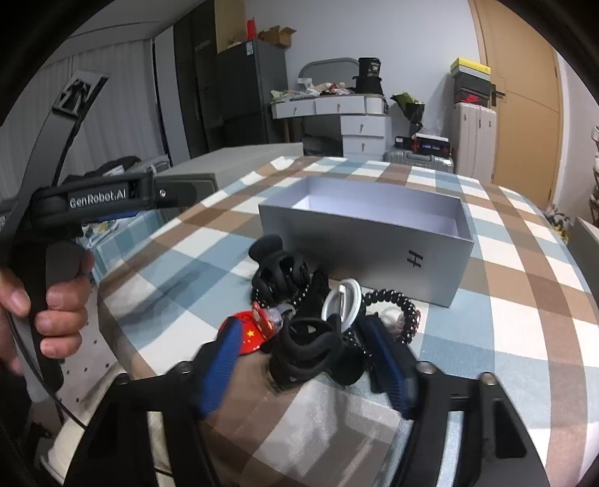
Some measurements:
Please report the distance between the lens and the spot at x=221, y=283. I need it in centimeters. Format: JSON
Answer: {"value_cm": 21.7}
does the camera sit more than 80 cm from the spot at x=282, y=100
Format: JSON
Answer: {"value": true}
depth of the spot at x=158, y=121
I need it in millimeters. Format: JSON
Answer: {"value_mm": 2230}
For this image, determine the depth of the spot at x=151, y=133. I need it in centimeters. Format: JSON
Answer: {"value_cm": 231.5}
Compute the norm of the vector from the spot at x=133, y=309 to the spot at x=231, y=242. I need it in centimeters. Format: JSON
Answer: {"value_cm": 14.6}
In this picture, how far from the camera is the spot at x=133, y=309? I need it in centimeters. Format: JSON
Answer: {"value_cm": 18.9}
